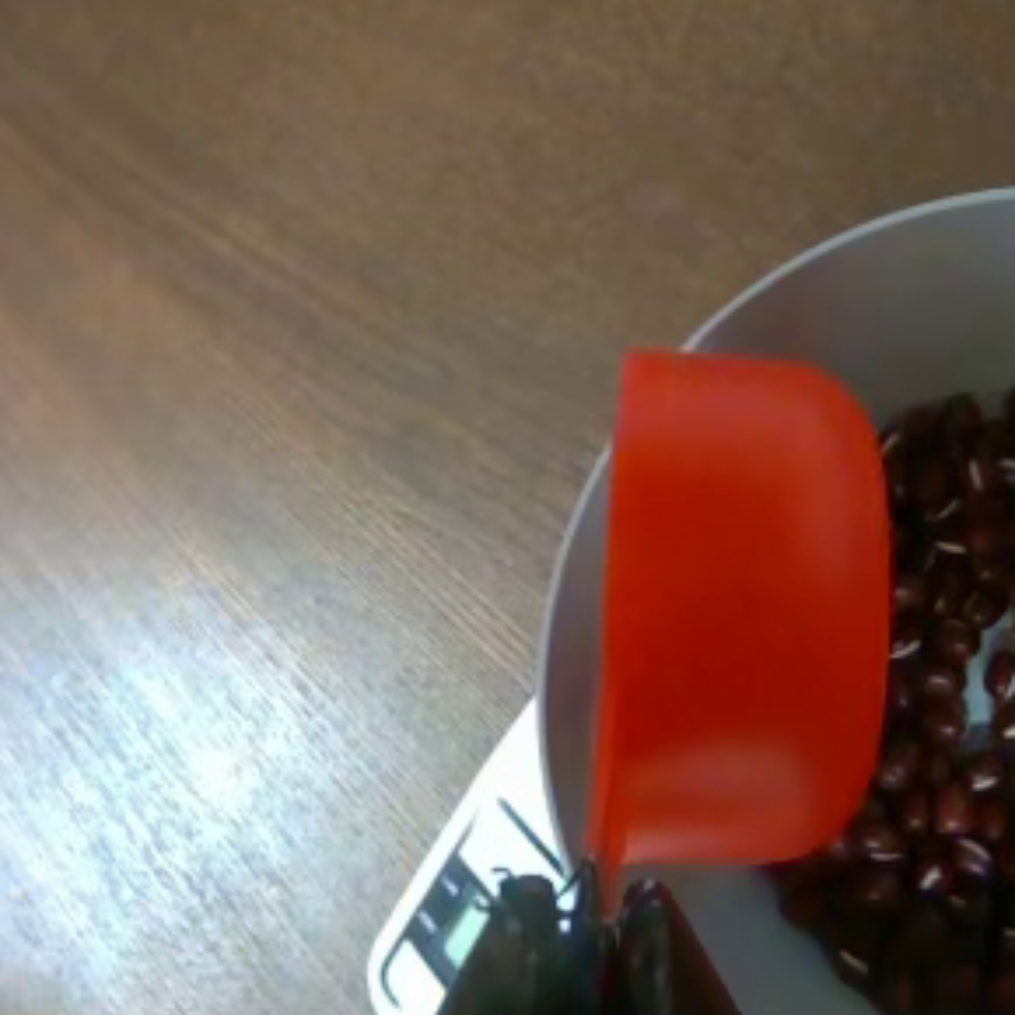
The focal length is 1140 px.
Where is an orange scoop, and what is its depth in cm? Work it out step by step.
Location: (743, 610)
Edge pixels: (730, 863), (760, 363)
Apparent size = sqrt((760 - 730)**2 + (863 - 363)**2) = 501 px
Actual size ~ 5.1 cm
Distance = focal length * actual size / apparent size = 1140 * 5.1 / 501 = 11.6 cm
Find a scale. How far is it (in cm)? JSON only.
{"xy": [495, 841], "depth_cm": 23.6}
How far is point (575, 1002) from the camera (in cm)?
7.7
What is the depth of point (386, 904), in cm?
27.4
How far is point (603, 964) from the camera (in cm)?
8.1
